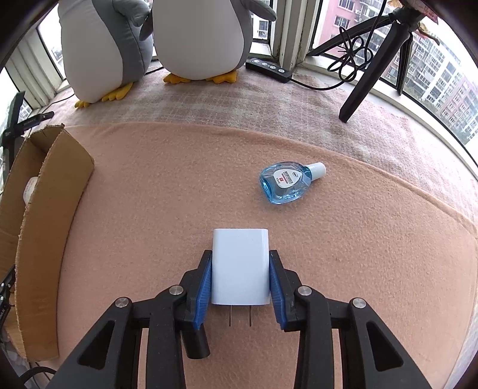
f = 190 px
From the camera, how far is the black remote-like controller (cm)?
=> roughly 19.8 centimeters
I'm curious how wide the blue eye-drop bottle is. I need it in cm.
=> roughly 2.8 centimeters
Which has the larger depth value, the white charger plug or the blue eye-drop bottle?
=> the blue eye-drop bottle
